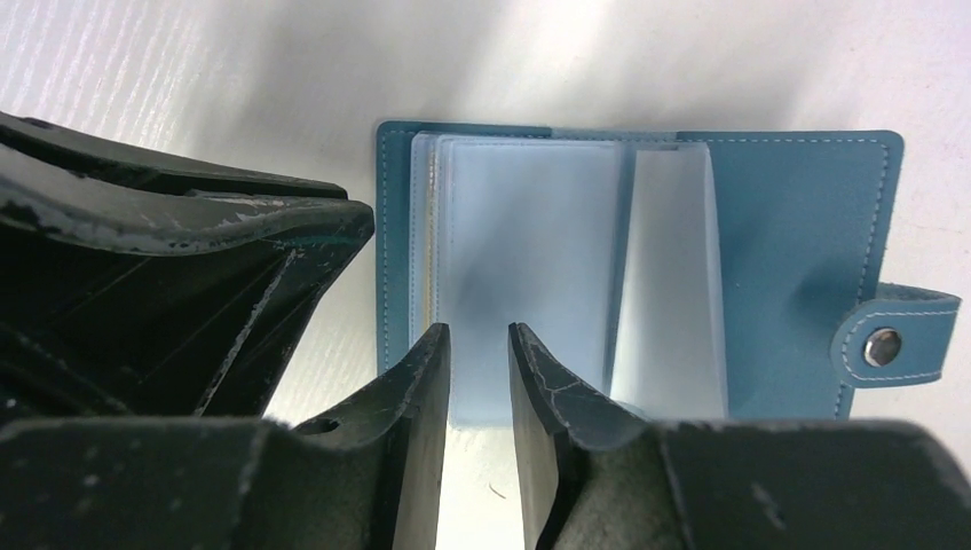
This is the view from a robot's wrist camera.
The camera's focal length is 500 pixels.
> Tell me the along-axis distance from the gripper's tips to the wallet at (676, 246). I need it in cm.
2.0 centimeters.
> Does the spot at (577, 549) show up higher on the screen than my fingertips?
No.
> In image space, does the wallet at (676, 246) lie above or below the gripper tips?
In the shot, the wallet at (676, 246) is above the gripper tips.
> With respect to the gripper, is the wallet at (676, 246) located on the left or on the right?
The wallet at (676, 246)? right.
